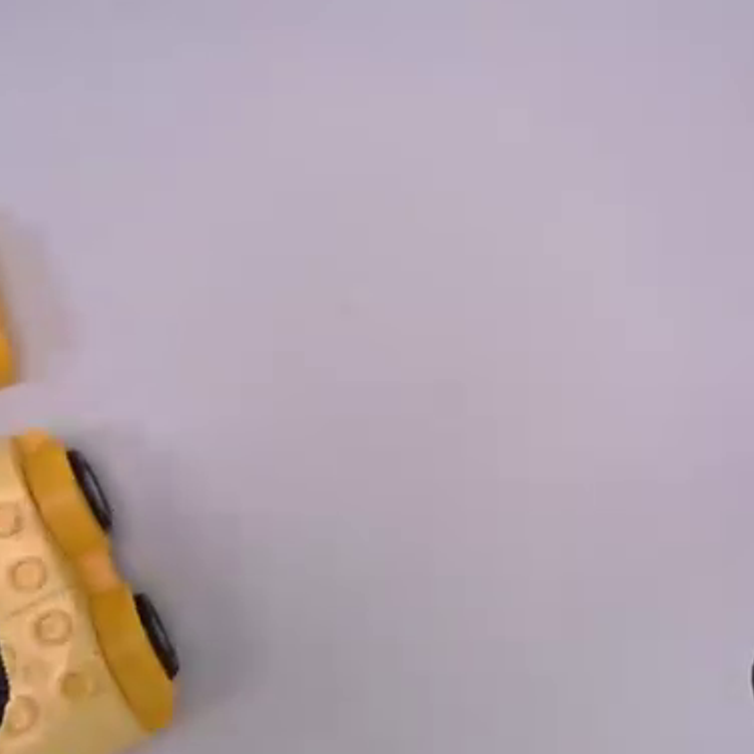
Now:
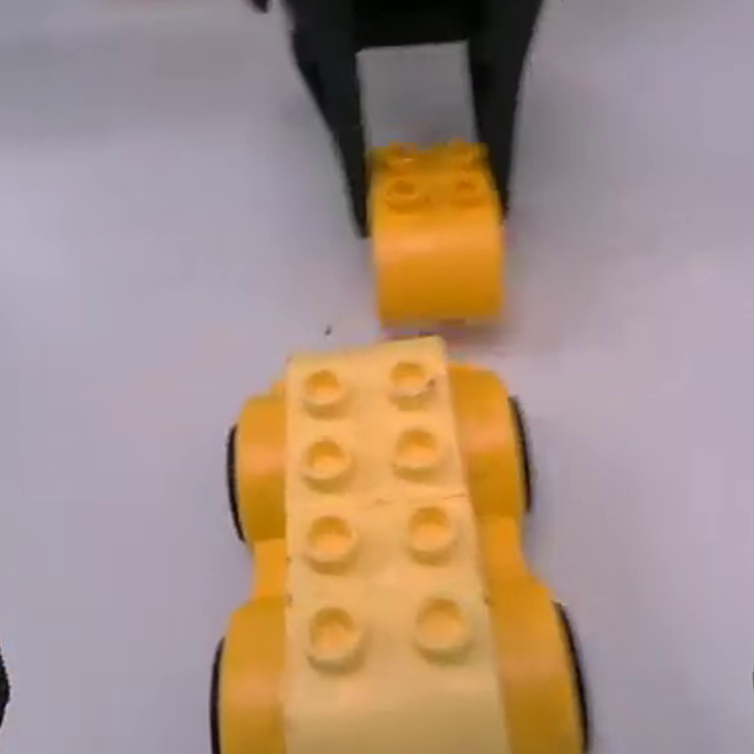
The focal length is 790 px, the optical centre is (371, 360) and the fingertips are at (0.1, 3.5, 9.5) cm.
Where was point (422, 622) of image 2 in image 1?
[65, 688]
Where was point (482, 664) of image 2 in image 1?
[107, 691]
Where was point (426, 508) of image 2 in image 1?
[45, 615]
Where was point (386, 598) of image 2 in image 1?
[40, 680]
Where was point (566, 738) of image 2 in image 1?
[164, 692]
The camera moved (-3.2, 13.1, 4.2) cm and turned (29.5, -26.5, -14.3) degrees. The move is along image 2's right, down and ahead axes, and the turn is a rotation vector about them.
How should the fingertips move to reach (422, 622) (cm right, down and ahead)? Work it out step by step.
Match in image 1: (65, 688)
Lens distortion: small
With the camera's turn undone = (65, 688) rotated by (-29.5, 26.5, 14.3) degrees = (253, 1195)
Parallax in y = 1195 - 622 = 573 px
Pixels from centre = 1195 - 360 = 835 px
Depth = (focal length * move down - pixels from centre * move ahead) / parallax = (790 * 13.1 - 835 * 4.2) / 573 = (10349 - 3507) / 573 = 6842 / 573 = 11.9 cm
Right of the camera = (x - centre x) * depth / focal length = (422 - 371) * 11.9 / 790 = 0.8 cm
Down from the camera = (y - centre y) * depth / focal length = (622 - 360) * 11.9 / 790 = 3.9 cm
Offset = (right, down, depth) - fingertips = (0.8, 3.9, 11.9) - (0.1, 3.5, 9.5) = (0.7, 0.4, 2.4) cm
Would closing now pinch that exact spot? no
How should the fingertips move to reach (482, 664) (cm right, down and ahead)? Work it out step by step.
Match in image 1: (107, 691)
Lens distortion: small
With the camera's turn undone = (107, 691) rotated by (-29.5, 26.5, 14.3) degrees = (295, 1235)
Parallax in y = 1235 - 664 = 571 px
Pixels from centre = 1235 - 360 = 875 px
Depth = (focal length * move down - pixels from centre * move ahead) / parallax = (790 * 13.1 - 875 * 4.2) / 571 = (10349 - 3675) / 571 = 6674 / 571 = 11.7 cm
Right of the camera = (x - centre x) * depth / focal length = (482 - 371) * 11.7 / 790 = 1.6 cm
Down from the camera = (y - centre y) * depth / focal length = (664 - 360) * 11.7 / 790 = 4.5 cm
Offset = (right, down, depth) - fingertips = (1.6, 4.5, 11.7) - (0.1, 3.5, 9.5) = (1.5, 1.0, 2.2) cm
Would closing now pinch that exact spot? no
